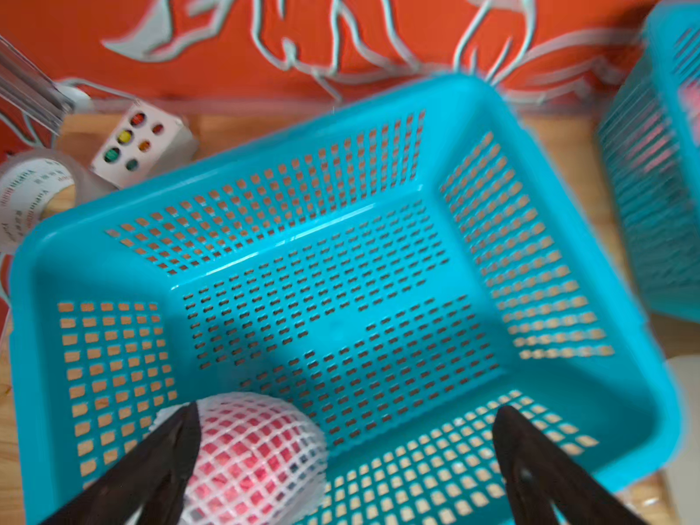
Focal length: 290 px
**Question:** Does the camera see the spot at pixel column 363, row 274 from a shorter distance than the netted apple at column 259, row 454? Answer in JSON.
**Answer:** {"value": false}

**Question:** which one closer to camera, the blue basket at column 242, row 168 or the spot at pixel column 304, row 321? Answer in JSON.
**Answer:** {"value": "blue basket at column 242, row 168"}

**Question:** I'm wondering how far the spot at pixel column 416, row 43 is from the netted apple at column 259, row 454. Give it in cm. Answer in JSON.
**Answer:** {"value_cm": 35.0}

**Question:** The spot at pixel column 169, row 177 or the spot at pixel column 416, row 43: which one is farther away from the camera? Answer in JSON.
**Answer:** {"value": "spot at pixel column 416, row 43"}

**Question:** I want to know how far the spot at pixel column 489, row 390 is from the camera. Give it in cm. Answer in JSON.
**Answer:** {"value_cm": 26.1}

**Question:** camera to the spot at pixel column 358, row 261 distance pls
Give it in cm. Answer in JSON.
**Answer:** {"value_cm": 28.9}

